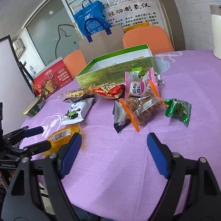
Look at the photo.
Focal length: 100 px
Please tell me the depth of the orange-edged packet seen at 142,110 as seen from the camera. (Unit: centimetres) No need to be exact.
roughly 17 centimetres

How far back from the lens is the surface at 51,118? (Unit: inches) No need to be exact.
roughly 14 inches

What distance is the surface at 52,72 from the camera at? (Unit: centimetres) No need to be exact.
roughly 52 centimetres

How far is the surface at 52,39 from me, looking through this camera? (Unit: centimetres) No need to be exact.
roughly 102 centimetres

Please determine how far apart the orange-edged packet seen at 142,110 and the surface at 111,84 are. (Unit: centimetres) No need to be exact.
roughly 13 centimetres

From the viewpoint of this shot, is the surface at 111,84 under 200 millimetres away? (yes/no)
no

